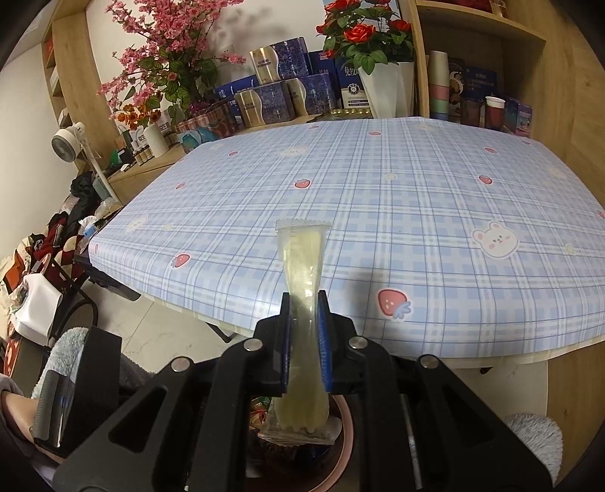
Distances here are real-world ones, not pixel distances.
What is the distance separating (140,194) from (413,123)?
76.7 centimetres

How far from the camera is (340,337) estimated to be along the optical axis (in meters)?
0.080

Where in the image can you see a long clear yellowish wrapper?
(303, 257)

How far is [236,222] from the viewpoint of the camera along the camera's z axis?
0.310m

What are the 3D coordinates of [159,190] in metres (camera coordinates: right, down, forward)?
(-0.376, -0.137, 0.513)

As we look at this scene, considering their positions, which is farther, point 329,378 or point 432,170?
point 432,170

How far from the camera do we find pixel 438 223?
22.9cm

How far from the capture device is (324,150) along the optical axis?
432 millimetres

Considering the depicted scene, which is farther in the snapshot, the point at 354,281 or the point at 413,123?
the point at 413,123

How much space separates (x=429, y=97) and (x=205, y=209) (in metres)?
0.628

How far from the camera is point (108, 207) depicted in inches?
37.26

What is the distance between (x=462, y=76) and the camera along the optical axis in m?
0.494

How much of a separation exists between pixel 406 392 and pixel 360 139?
0.477 meters

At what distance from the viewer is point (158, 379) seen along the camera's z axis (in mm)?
53

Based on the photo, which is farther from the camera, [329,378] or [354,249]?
[354,249]

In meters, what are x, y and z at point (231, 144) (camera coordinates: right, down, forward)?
(-0.214, -0.295, 0.635)

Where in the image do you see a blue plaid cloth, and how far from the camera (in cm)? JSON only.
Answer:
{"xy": [416, 197], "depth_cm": 27.0}

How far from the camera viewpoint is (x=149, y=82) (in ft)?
1.967

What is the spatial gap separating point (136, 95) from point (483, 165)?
1.066 meters
